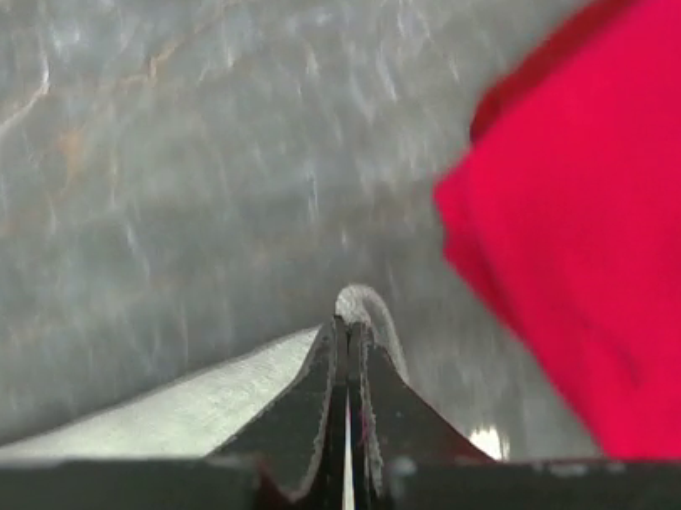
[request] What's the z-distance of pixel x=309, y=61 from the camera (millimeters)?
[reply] about 277 millimeters
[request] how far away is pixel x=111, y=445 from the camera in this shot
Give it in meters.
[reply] about 0.265 meters
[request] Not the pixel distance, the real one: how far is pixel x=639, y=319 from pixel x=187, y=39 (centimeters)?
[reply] about 21.5 centimeters
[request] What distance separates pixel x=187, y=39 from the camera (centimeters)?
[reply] about 28.3 centimeters
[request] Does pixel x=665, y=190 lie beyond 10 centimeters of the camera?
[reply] yes
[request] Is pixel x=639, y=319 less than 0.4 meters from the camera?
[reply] yes
